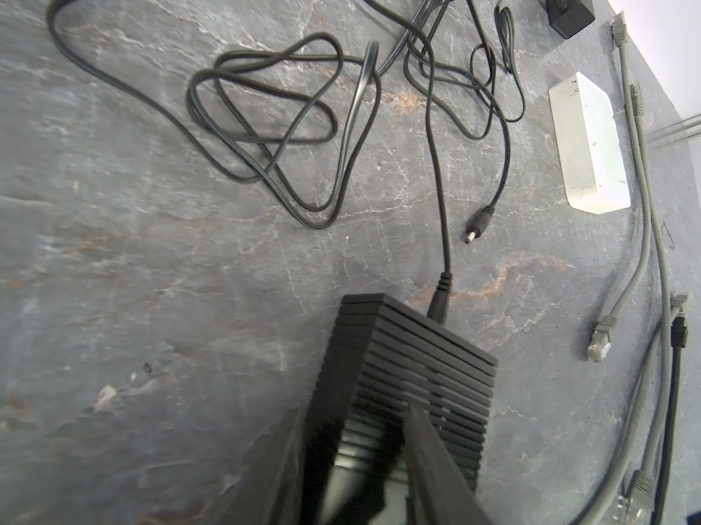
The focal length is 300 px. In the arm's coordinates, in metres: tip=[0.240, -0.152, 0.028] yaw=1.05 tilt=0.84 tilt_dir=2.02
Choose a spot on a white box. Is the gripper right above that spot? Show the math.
White box: pixel (582, 112)
Going straight down, the gripper lands at: (344, 428)
Offset right in the picture ≈ 0.222 m
Offset up in the picture ≈ 0.186 m
Picture right, in the arm's axes = (cos(yaw), sin(yaw)) = (cos(1.05), sin(1.05)) = (0.498, 0.867)
Picture up, in the arm's axes = (-sin(yaw), cos(yaw)) = (-0.867, 0.498)
Move = offset right · picture right + offset up · picture up = 0.222 · (0.498, 0.867) + 0.186 · (-0.867, 0.498) = (-0.051, 0.285) m
Target = tip + move = (0.240, -0.152) + (-0.051, 0.285) = (0.189, 0.133) m
Length of the move = √((-0.051)² + 0.285²) = 0.290 m
Lined up (within 0.02 m)? 0.290 ≥ 0.02, so no
